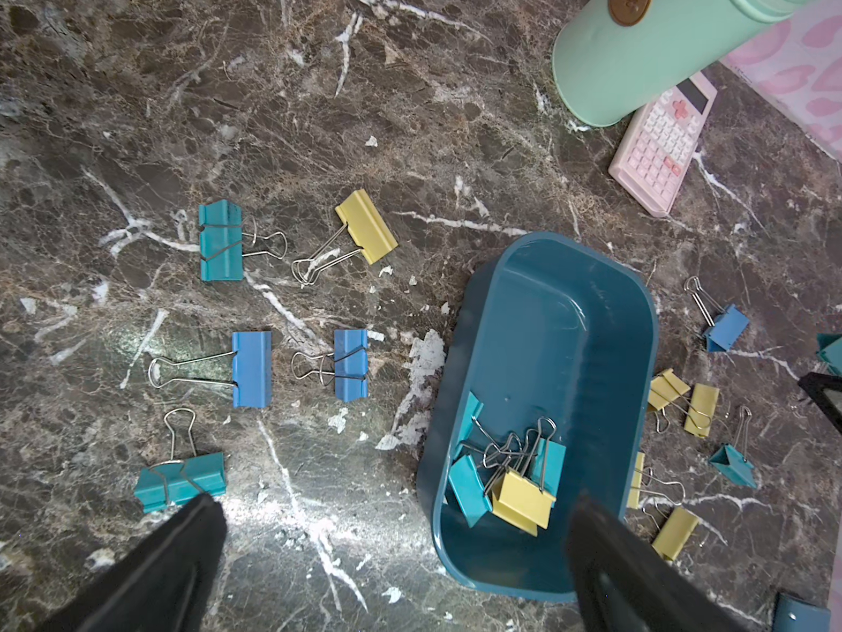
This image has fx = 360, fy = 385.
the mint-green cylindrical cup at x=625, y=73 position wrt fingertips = Right by 0.202 m / up by 0.118 m / forward by 0.301 m
